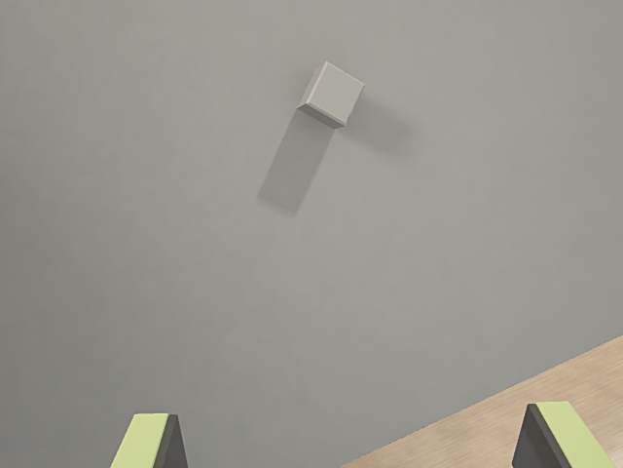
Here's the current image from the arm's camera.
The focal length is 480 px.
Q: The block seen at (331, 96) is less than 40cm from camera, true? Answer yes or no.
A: Yes.
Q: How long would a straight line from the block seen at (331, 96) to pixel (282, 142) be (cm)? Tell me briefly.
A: The straight-line distance between the block seen at (331, 96) and pixel (282, 142) is 4.8cm.
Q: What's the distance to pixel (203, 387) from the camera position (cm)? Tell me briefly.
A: The depth of pixel (203, 387) is 34.0cm.
